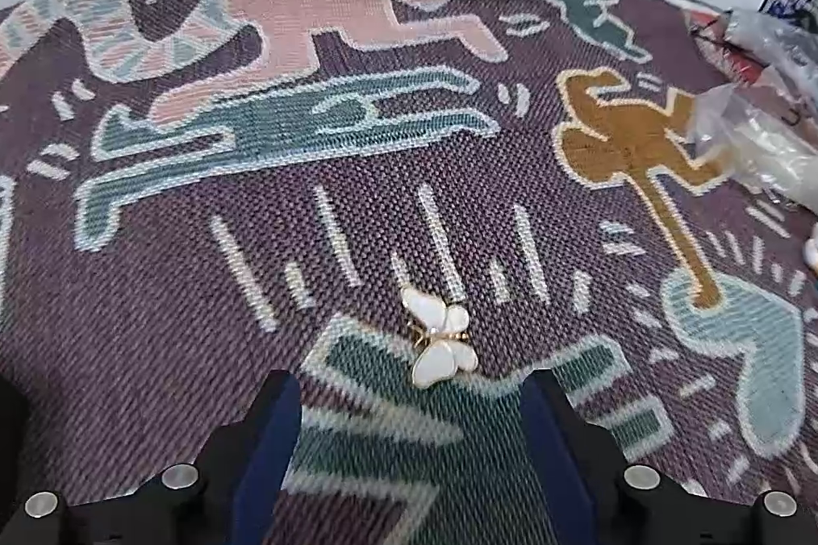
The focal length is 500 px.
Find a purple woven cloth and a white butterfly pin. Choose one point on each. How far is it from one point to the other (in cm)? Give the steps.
Purple woven cloth: pixel (172, 183), depth ~ 21.4 cm
White butterfly pin: pixel (441, 325), depth ~ 19.0 cm
Offset across the image ~ 13.8 cm
Depth offset = 21.4 - 19.0 = 2.4 cm
Total distance = sqrt(offset across the image**2 + depth offset**2) = sqrt(13.8**2 + 2.4**2) = 14.0 cm
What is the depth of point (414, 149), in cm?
24.9
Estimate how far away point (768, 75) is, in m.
0.30
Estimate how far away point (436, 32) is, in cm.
32.1
